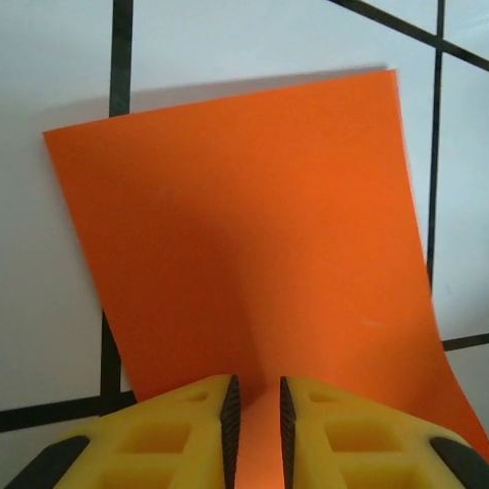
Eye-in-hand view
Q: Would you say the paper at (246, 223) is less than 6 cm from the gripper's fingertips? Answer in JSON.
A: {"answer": true}
